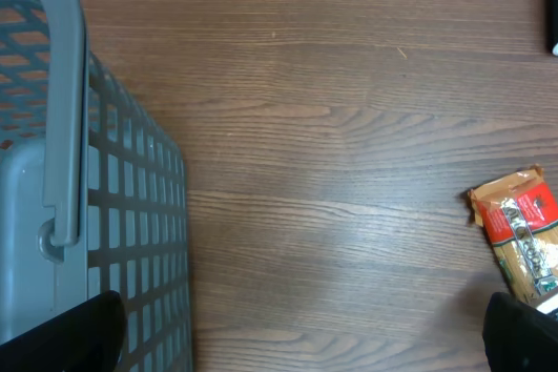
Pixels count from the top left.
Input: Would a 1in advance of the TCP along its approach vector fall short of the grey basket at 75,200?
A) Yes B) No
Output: A
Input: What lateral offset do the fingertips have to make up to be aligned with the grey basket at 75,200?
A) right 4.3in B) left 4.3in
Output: B
